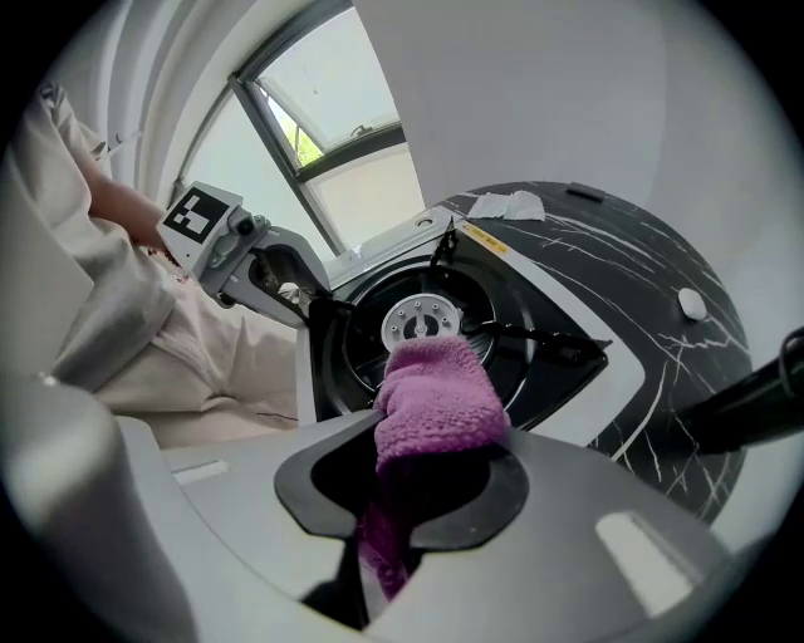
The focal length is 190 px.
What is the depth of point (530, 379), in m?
0.108
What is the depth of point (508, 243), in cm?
30.3
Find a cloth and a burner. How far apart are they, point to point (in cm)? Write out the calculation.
Cloth: pixel (432, 394), depth: about 7.7 cm
Burner: pixel (421, 325), depth: about 16.8 cm
Offset in the image plane: about 2.6 cm
Depth offset = 16.8 - 7.7 = 9.1 cm
Total distance = sqrt(offset in the image plane^2 + depth offset^2) = sqrt(2.6^2 + 9.1^2) = 9.5 cm
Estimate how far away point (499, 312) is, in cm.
14.1
